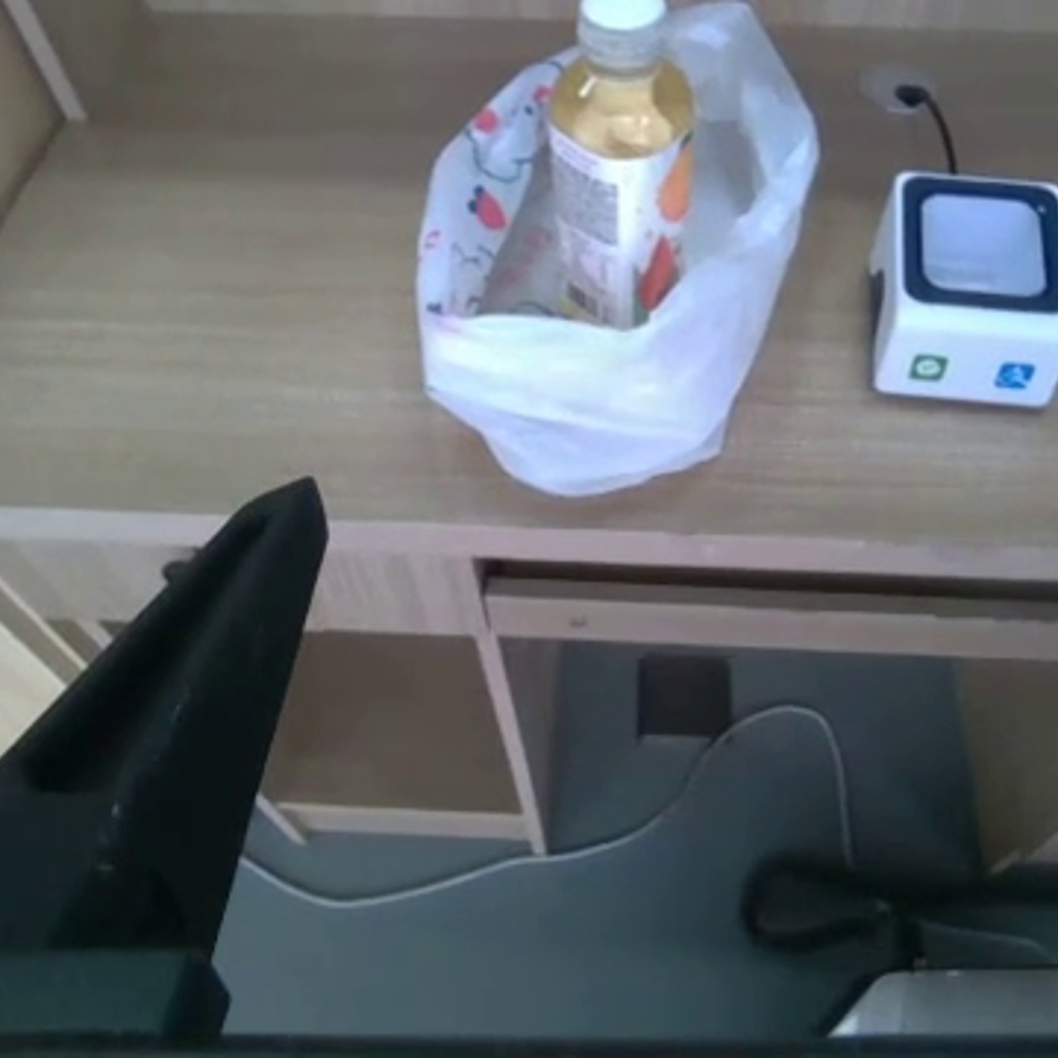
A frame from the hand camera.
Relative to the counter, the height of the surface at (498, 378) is 7.0 cm.
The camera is 39.1 cm above the counter.
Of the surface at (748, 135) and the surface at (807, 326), the surface at (748, 135) is higher.
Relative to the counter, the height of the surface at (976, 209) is 6.2 cm.
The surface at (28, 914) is 31.7 cm above the counter.
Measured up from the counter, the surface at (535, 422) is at 5.1 cm.
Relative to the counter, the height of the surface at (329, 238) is 0.0 cm.
